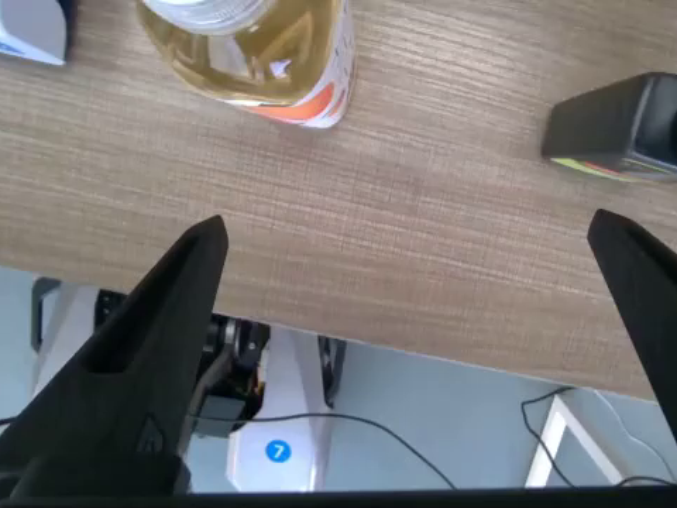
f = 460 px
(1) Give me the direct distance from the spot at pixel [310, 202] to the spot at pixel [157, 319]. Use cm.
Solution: About 20.6 centimetres, straight-line.
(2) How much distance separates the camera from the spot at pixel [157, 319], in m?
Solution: Approximately 0.092 metres.
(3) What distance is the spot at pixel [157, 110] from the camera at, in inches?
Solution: Approximately 11.3 inches.
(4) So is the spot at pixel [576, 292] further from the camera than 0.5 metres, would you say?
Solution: Nope.
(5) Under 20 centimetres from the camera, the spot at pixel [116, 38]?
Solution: Nope.
